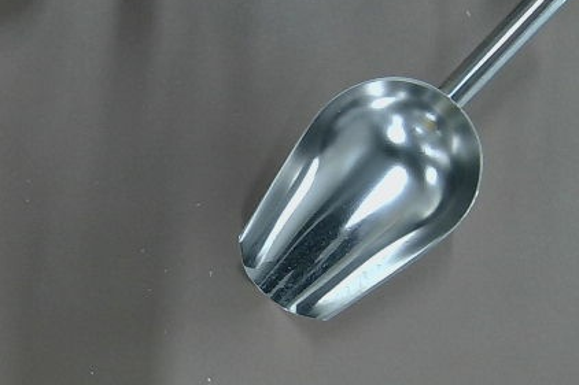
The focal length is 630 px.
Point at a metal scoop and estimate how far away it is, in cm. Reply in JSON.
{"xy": [365, 199], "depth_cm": 36.0}
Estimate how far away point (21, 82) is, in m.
0.40
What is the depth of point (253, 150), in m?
0.39
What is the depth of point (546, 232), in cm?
38.0
